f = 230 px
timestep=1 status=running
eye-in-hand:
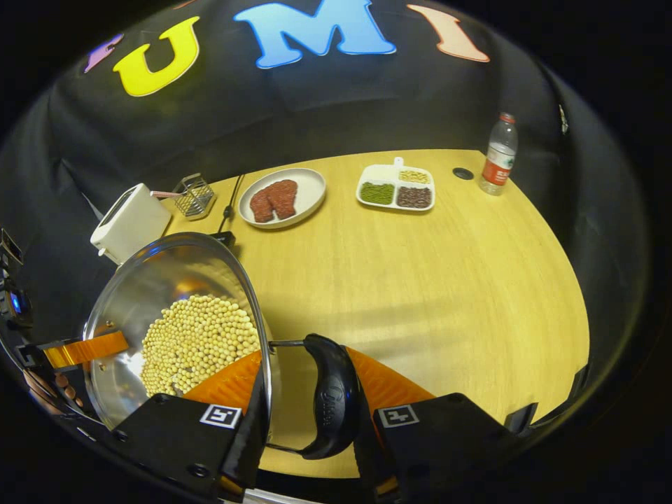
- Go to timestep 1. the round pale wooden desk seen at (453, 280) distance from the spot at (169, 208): 32 inches
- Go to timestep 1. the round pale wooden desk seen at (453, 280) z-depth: 12 inches
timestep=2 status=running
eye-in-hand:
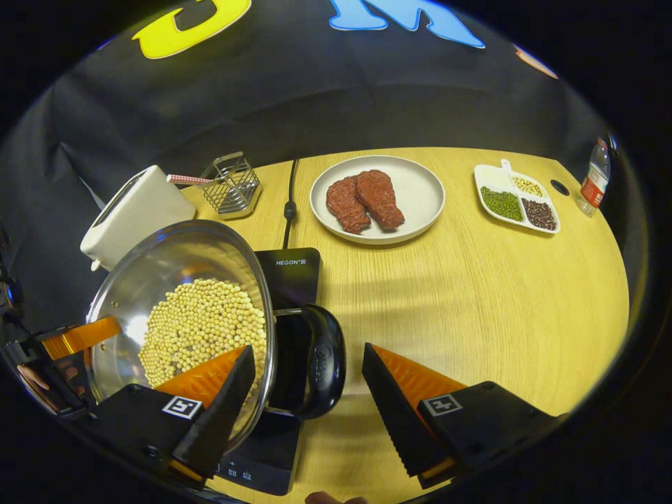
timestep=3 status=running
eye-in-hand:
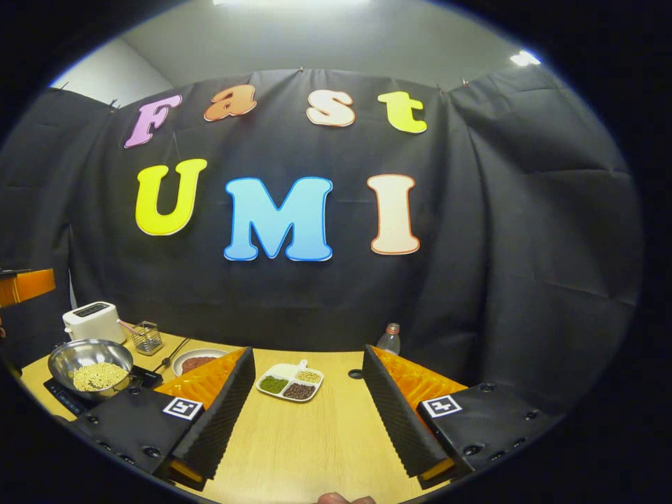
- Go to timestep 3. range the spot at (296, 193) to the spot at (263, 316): 19 inches
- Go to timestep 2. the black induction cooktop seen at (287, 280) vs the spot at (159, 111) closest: The black induction cooktop seen at (287, 280)
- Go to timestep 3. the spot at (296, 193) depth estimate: 28 inches
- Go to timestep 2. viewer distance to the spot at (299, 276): 9 inches
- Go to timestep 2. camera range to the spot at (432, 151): 17 inches
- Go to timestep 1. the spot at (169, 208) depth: 23 inches
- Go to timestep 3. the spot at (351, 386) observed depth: 20 inches
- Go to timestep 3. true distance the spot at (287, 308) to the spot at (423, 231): 22 inches
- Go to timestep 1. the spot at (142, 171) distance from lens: 20 inches
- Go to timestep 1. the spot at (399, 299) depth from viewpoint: 12 inches
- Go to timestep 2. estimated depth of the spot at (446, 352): 8 inches
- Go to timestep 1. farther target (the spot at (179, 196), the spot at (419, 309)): The spot at (179, 196)
